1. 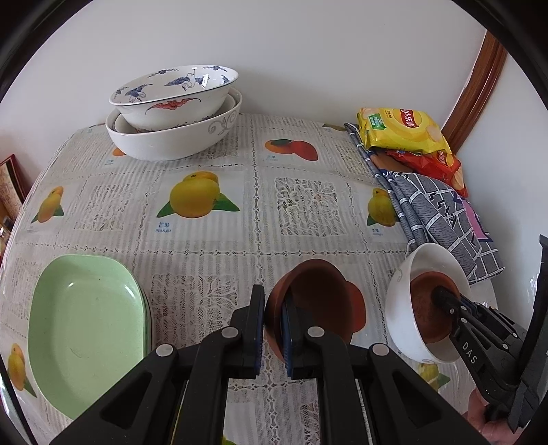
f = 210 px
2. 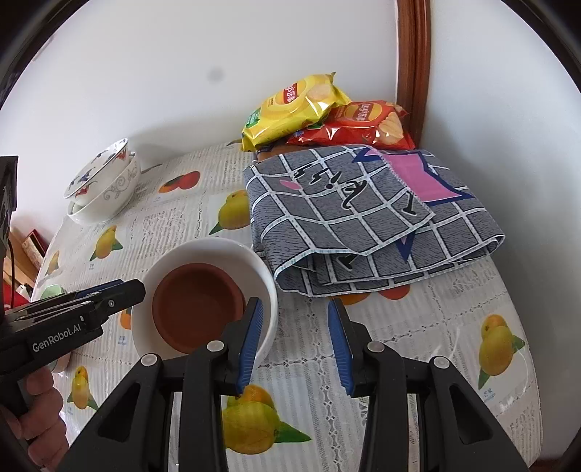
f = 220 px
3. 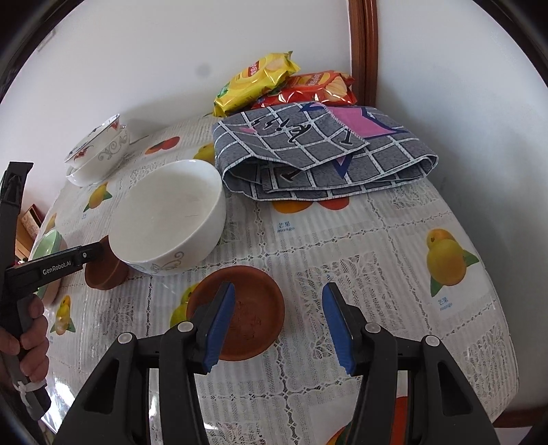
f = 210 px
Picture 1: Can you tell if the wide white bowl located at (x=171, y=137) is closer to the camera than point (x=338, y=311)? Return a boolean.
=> false
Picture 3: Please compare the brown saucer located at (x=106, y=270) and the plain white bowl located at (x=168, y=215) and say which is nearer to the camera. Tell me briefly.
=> The brown saucer is nearer the lens.
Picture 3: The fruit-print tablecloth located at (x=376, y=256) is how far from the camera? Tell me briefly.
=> It's 7.0 inches away.
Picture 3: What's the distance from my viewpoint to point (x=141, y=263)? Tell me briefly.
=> Estimated at 5.2 inches.
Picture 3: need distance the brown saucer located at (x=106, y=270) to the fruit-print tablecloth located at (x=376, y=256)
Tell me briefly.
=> I'd say 10.9 inches.
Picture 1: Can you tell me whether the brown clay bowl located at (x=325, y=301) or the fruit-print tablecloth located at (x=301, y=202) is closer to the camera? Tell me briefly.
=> That's the brown clay bowl.
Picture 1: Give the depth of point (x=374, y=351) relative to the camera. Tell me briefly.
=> 2.4 inches.
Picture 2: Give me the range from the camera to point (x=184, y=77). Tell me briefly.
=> Approximately 12.1 inches.
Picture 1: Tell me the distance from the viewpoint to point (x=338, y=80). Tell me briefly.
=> About 12.6 inches from the camera.
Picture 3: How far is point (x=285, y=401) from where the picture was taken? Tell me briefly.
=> The depth is 4.6 inches.
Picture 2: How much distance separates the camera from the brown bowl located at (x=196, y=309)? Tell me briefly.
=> Close to 6.3 inches.
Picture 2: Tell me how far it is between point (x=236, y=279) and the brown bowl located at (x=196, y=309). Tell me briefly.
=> approx 1.6 inches
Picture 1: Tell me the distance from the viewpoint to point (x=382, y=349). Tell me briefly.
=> It's roughly 2.4 inches from the lens.
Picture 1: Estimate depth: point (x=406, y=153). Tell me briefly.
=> 12.9 inches from the camera.
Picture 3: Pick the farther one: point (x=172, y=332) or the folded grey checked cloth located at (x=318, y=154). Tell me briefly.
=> The folded grey checked cloth located at (x=318, y=154).
